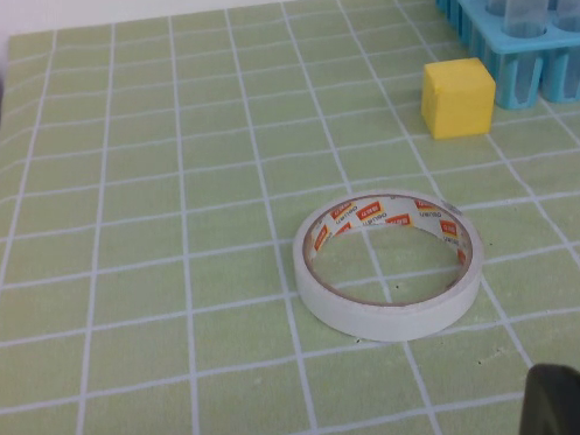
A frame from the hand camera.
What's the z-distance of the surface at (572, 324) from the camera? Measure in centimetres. 33.0
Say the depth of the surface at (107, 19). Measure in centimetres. 66.1
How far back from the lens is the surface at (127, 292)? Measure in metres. 0.377
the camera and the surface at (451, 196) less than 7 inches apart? No
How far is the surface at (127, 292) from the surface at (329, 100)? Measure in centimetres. 22.1
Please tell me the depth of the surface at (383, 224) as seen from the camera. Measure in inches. 15.7
